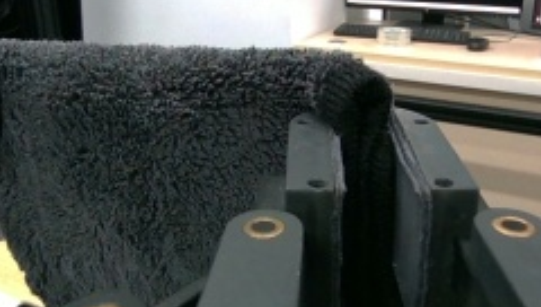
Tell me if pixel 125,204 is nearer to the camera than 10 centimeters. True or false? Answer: false
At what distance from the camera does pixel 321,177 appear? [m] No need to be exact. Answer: 0.08
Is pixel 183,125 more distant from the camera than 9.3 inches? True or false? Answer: false
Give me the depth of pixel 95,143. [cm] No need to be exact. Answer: 14
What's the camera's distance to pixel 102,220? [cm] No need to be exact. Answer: 15
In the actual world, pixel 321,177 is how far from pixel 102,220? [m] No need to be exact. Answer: 0.10
